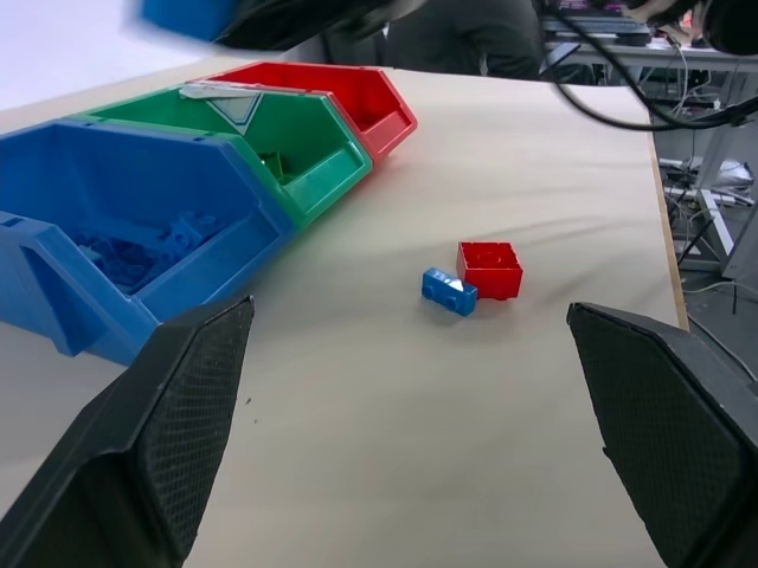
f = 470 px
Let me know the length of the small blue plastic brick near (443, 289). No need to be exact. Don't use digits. three centimetres
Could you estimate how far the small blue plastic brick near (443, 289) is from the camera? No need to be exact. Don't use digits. twenty-five centimetres
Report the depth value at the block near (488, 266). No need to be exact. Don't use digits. twenty-six centimetres
